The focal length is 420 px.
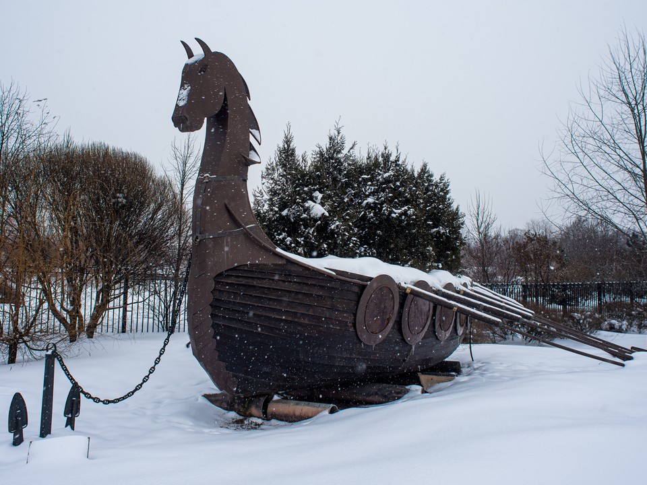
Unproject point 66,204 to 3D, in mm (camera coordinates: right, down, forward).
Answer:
(-5075, -752, 8336)

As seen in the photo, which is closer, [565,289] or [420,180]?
[565,289]

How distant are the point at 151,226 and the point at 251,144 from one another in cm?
720

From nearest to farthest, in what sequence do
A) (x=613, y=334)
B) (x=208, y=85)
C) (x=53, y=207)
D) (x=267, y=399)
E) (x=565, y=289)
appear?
(x=208, y=85) → (x=267, y=399) → (x=53, y=207) → (x=613, y=334) → (x=565, y=289)

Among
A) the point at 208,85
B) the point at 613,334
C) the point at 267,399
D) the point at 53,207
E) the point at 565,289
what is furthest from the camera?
the point at 565,289

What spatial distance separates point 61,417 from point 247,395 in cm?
169

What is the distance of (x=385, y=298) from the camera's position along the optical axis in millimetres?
4066

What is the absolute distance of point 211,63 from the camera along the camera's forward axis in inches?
132

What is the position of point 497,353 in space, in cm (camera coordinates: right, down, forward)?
(287, 184, 696)

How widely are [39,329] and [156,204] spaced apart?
4.23 m

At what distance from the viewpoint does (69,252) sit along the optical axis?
685 centimetres

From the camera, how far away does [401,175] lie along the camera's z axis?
44.4 feet

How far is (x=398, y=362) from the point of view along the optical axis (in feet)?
15.1

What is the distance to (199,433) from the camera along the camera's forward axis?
3371 millimetres

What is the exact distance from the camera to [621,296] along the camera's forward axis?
11391mm

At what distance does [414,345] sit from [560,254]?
11.7 meters

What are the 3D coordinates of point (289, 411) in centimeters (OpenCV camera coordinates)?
(-30, 151, 378)

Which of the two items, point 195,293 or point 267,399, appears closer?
point 195,293

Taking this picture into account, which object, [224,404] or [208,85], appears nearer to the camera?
[208,85]

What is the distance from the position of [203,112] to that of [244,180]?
644 millimetres

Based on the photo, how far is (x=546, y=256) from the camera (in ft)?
43.8

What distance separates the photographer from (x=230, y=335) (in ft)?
11.9

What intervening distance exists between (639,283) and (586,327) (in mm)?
1603
